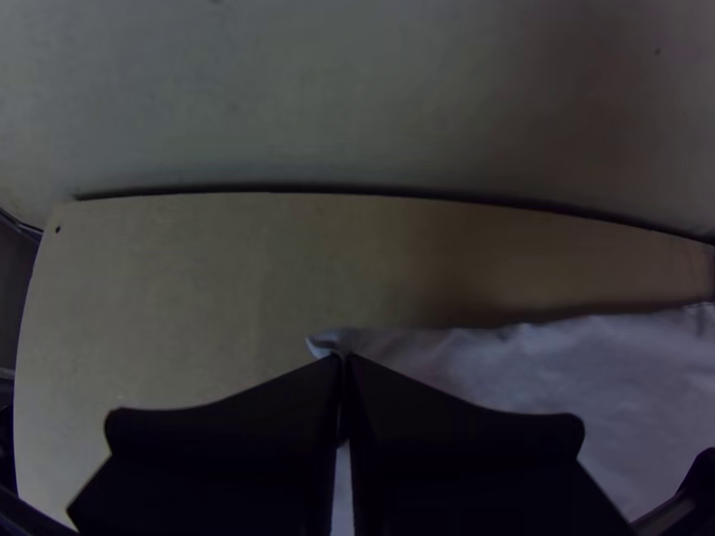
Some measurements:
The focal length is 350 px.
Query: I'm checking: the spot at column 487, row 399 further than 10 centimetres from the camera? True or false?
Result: true
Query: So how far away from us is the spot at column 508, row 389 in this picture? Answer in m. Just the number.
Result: 0.189
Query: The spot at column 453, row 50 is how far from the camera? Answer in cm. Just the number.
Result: 13.8
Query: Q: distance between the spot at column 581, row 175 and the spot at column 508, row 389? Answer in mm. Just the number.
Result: 164
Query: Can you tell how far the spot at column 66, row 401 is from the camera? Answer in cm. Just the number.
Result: 17.3
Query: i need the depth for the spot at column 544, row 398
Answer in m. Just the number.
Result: 0.187
